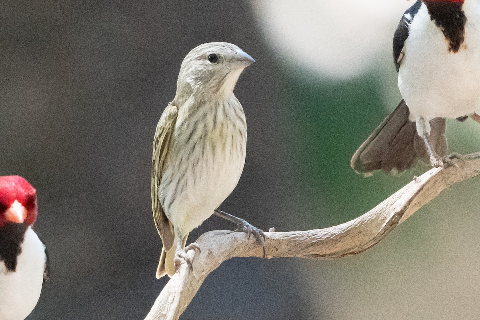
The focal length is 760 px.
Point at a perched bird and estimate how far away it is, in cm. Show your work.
Position in the image: (199, 148)
Endpoints: (172, 274), (220, 42)
Apparent size = sqrt((220 - 172)^2 + (274 - 42)^2) = 237 px
Actual size ≈ 11.4 cm
Depth = focal length * actual size / apparent size = 760 * 11.4 / 237 = 36.6 cm
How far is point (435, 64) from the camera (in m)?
0.37
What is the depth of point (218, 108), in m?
0.36
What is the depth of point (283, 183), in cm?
45.7
